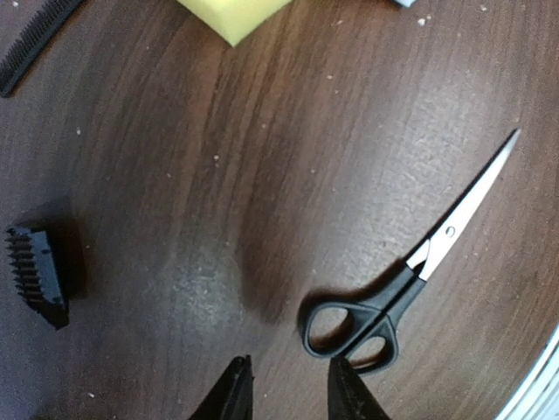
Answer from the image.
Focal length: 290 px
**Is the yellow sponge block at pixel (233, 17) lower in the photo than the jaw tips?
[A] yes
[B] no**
B

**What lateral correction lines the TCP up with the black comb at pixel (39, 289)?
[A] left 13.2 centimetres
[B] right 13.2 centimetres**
A

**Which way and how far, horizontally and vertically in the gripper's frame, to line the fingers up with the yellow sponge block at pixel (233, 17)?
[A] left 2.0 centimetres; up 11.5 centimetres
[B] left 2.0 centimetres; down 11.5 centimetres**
A

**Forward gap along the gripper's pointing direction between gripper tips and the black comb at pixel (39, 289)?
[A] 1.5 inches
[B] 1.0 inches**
B

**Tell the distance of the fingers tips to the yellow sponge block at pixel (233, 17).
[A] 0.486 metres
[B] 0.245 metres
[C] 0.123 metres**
C

